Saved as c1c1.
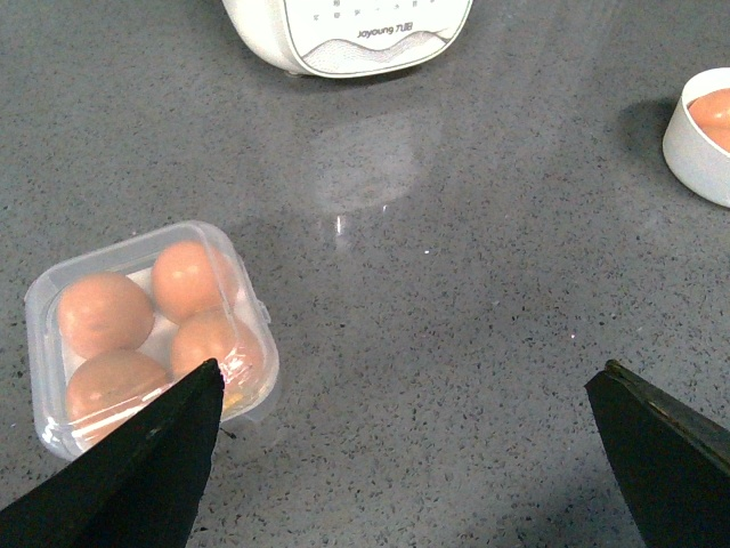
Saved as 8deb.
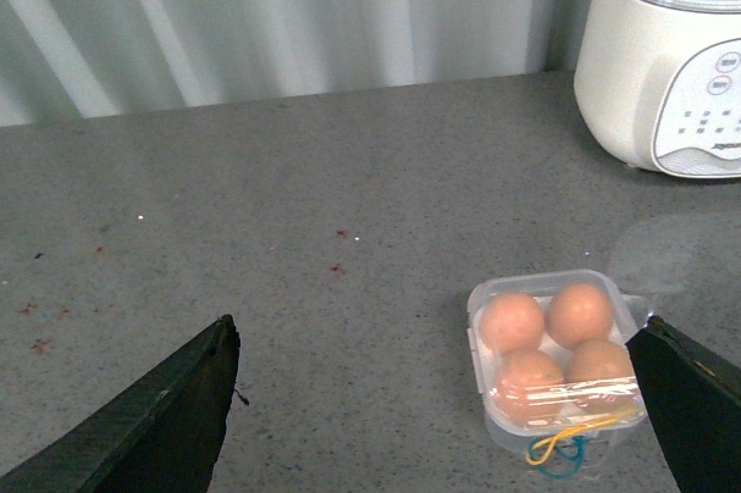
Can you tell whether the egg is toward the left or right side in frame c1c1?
left
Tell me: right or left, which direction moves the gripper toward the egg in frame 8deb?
right
